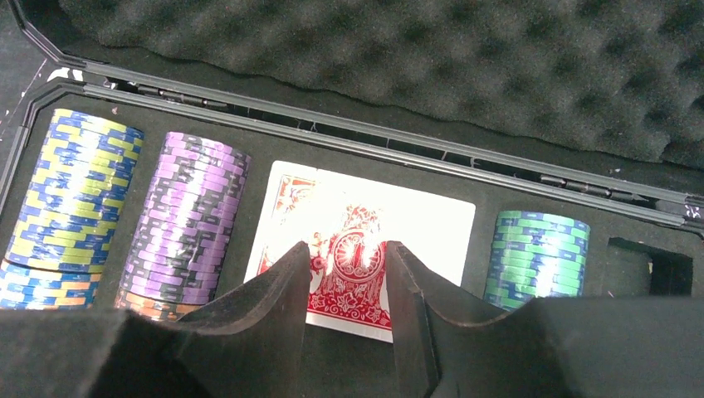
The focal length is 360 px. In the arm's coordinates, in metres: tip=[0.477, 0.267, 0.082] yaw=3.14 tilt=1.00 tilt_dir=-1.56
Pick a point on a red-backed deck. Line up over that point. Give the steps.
Red-backed deck: at (416, 224)
Spot straight below the gripper: (334, 244)
Offset right in the image ~ 0.035 m
Offset up in the image ~ 0.009 m
Image right, in the arm's axes = (cos(yaw), sin(yaw)) = (cos(3.14), sin(3.14)) = (-1.000, 0.002)
Image up, in the arm's axes = (-sin(yaw), cos(yaw)) = (-0.002, -1.000)
Move = offset right * image right + offset up * image up = 0.035 * (-1.000, 0.002) + 0.009 * (-0.002, -1.000) = (-0.035, -0.009) m
Target = tip + move = (0.477, 0.267) + (-0.035, -0.009) = (0.442, 0.258) m
Distance to move = sqrt((-0.035)**2 + (-0.009)**2) = 0.036 m
Lined up before moving (within 0.02 m)? 0.036 >= 0.02, so no
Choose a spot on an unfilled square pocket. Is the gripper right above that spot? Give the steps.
Unfilled square pocket: at (652, 266)
Spot straight below the gripper: (334, 244)
Offset right in the image ~ 0.160 m
Offset up in the image ~ -0.012 m
Image right, in the arm's axes = (cos(yaw), sin(yaw)) = (cos(3.14), sin(3.14)) = (-1.000, 0.002)
Image up, in the arm's axes = (-sin(yaw), cos(yaw)) = (-0.002, -1.000)
Move = offset right * image right + offset up * image up = 0.160 * (-1.000, 0.002) + (-0.012) * (-0.002, -1.000) = (-0.160, 0.012) m
Target = tip + move = (0.477, 0.267) + (-0.160, 0.012) = (0.317, 0.279) m
Distance to move = sqrt((-0.160)**2 + 0.012**2) = 0.160 m
Lined up (within 0.02 m)? 0.160 >= 0.02, so no
